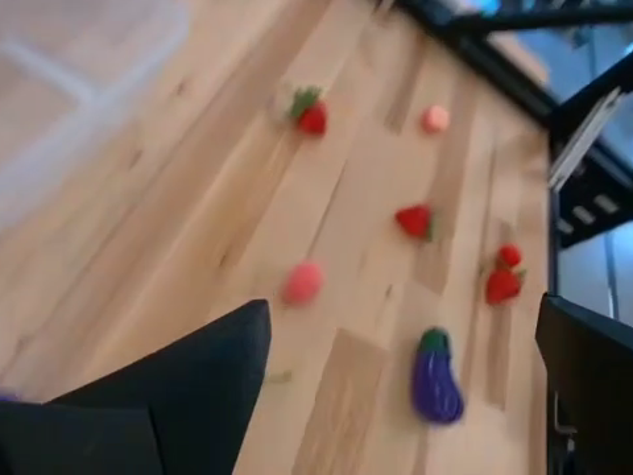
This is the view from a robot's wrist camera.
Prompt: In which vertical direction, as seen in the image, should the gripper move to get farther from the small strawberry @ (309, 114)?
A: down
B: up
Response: A

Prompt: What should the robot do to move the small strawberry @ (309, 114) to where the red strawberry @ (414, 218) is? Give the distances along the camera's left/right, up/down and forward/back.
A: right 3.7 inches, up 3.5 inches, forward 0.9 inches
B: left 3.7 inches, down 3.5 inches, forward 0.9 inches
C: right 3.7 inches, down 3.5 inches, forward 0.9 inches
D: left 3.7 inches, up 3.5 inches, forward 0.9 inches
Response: C

